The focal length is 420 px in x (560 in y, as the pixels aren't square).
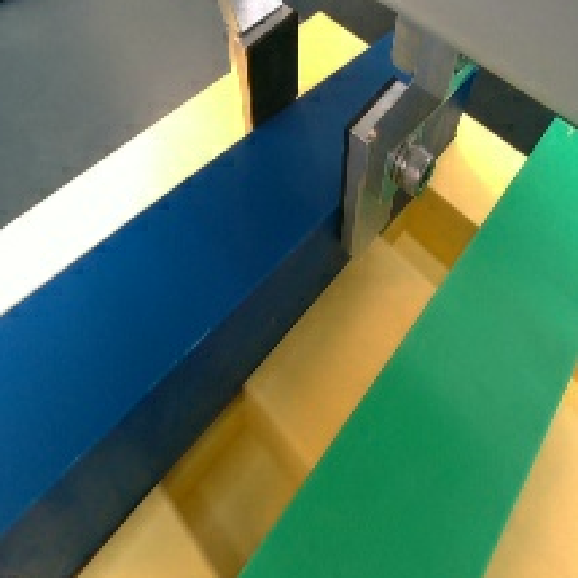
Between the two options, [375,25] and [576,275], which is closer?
[576,275]

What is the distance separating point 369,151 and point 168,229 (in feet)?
0.187

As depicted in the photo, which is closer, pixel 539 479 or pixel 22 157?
pixel 539 479

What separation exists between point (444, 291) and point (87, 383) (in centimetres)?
9.4

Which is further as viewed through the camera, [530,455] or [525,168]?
[525,168]

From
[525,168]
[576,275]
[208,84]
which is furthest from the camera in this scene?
[208,84]

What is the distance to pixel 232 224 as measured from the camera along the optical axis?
11.9 centimetres

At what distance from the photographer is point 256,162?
0.432 feet

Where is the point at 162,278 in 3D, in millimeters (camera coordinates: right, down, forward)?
(-33, -2, 108)

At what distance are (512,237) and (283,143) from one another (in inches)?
2.98

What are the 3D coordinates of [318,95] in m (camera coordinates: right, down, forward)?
(0.011, -0.053, 0.151)

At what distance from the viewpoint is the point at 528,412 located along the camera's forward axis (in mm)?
104

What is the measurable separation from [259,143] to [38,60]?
0.783 feet

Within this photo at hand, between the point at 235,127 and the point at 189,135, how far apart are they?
0.80 inches

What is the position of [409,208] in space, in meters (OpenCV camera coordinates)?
(0.055, -0.028, 0.190)

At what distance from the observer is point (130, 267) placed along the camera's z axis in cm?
10.9

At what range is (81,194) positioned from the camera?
16.4 centimetres

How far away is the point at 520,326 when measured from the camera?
115 mm

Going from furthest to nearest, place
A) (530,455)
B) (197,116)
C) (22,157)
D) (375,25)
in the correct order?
(375,25) → (22,157) → (197,116) → (530,455)

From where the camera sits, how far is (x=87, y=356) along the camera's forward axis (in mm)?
96

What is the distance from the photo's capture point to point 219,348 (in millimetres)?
109

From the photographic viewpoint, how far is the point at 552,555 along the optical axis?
115 mm

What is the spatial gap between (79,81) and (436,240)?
0.802ft
